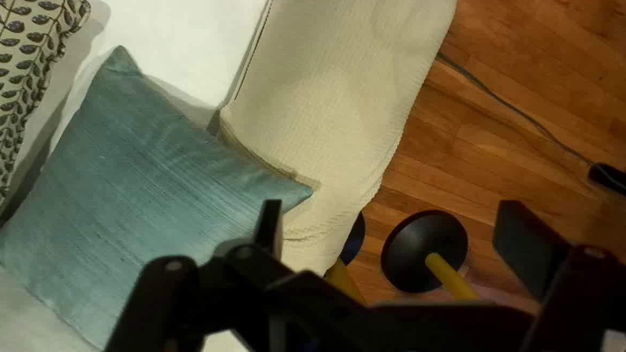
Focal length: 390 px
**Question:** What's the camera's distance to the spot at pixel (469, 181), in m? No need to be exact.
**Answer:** 1.72 m

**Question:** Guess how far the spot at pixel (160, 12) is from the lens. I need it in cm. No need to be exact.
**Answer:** 60 cm

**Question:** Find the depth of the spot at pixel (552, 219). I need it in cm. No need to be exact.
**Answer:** 191 cm

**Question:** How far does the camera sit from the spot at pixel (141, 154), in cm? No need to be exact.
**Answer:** 52 cm

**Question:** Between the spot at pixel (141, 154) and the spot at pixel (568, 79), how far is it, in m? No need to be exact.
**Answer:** 1.74 m

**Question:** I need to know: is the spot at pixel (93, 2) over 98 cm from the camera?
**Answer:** Nope

